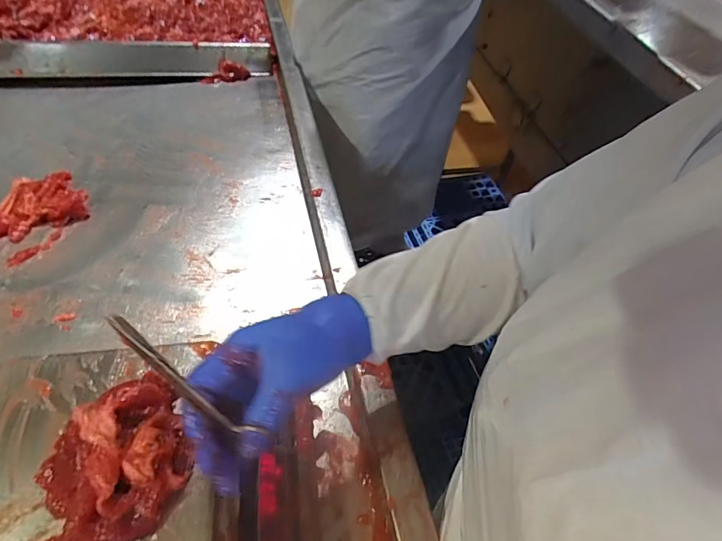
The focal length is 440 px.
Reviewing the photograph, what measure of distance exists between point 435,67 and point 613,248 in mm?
691

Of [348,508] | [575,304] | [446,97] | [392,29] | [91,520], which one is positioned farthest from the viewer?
[446,97]

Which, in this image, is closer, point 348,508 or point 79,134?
point 348,508

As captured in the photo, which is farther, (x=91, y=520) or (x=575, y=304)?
(x=91, y=520)

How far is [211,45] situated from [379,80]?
1.202 feet

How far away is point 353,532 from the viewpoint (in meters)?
0.426

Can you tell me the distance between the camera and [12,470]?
1.097ft

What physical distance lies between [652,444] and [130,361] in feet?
1.295

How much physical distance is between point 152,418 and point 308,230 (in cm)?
37.1

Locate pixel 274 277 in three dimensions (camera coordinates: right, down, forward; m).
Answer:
(-0.120, 0.011, 0.618)

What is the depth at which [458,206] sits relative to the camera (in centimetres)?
161.3

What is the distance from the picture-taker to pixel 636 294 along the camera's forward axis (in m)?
0.217

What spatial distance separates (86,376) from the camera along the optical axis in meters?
0.384

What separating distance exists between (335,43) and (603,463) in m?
0.800

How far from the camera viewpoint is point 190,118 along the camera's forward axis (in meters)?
0.829

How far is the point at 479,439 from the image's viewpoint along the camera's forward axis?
0.290 meters

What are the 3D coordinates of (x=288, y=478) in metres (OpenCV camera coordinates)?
(-0.068, 0.197, 0.411)

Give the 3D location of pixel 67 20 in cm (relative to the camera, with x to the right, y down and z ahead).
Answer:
(-66.9, -56.9, 104.1)

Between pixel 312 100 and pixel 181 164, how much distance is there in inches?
10.93

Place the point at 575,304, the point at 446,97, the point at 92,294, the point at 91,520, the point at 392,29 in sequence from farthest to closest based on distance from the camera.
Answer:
1. the point at 446,97
2. the point at 392,29
3. the point at 92,294
4. the point at 91,520
5. the point at 575,304

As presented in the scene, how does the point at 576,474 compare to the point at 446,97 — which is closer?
the point at 576,474

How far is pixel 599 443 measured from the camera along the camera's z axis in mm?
183

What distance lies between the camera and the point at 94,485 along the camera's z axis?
30.2cm
